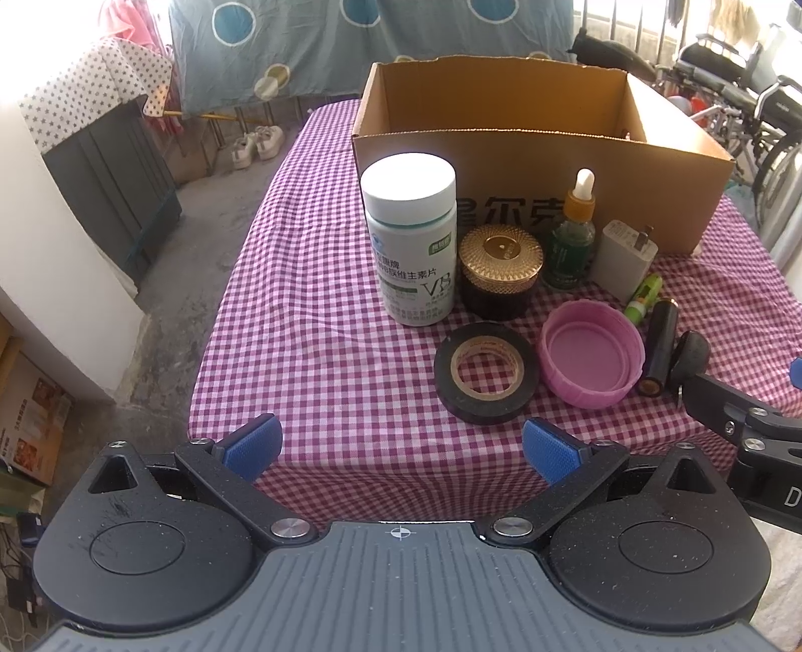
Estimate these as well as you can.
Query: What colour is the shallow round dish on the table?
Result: The shallow round dish is pink.
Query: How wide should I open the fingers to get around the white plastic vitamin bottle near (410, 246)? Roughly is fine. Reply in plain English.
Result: I'd say 0.05 meters.
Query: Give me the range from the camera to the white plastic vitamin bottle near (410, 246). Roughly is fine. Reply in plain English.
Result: Roughly 0.19 meters from the viewpoint.
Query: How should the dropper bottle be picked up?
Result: Grip it gently around the body and keep it upright, rather than squeezing the rubber bulb on top.
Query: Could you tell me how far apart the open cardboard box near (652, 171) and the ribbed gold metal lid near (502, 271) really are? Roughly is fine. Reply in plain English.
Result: Looks like 0.14 meters.
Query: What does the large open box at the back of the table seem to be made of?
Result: It seems to be made of cardboard.
